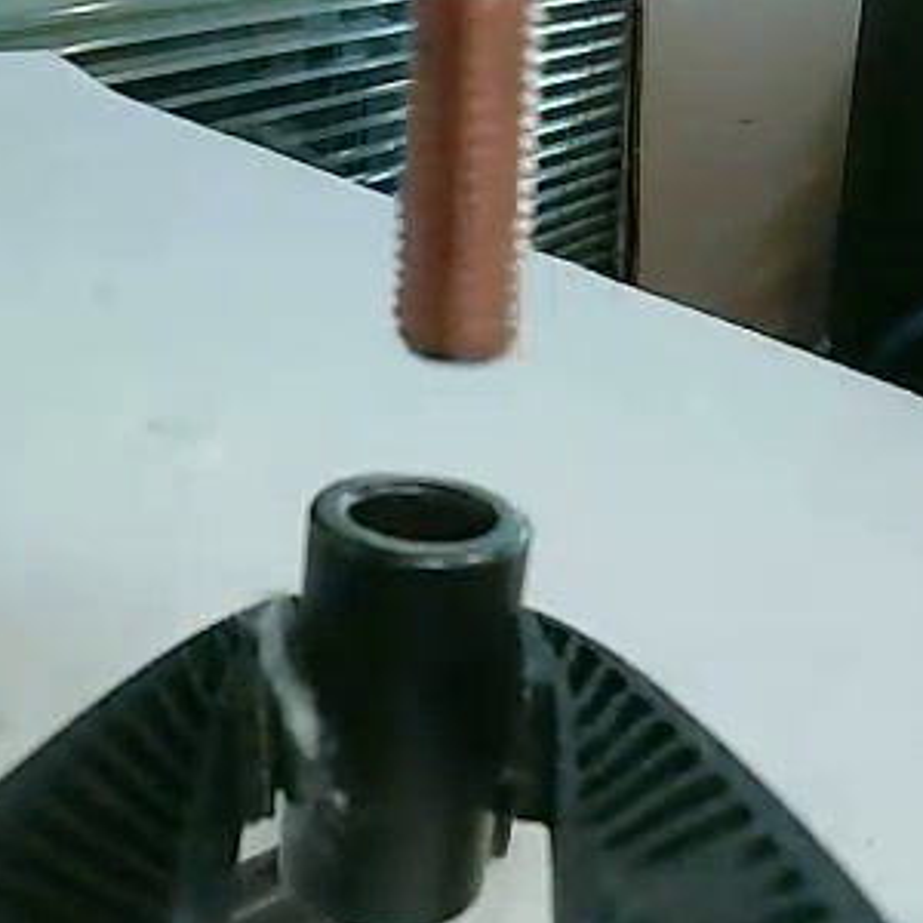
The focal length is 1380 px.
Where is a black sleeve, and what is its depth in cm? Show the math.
Location: (413, 709)
Endpoints: (273, 694), (521, 713)
Size in the image = √((521 - 273)² + (713 - 694)²) = 249 px
Physical size ≈ 2.2 cm
Distance = focal length × physical size / size in the image = 1380 × 2.2 / 249 = 12.2 cm
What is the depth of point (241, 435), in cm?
39.7
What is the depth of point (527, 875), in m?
0.27
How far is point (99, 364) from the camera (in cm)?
42.8
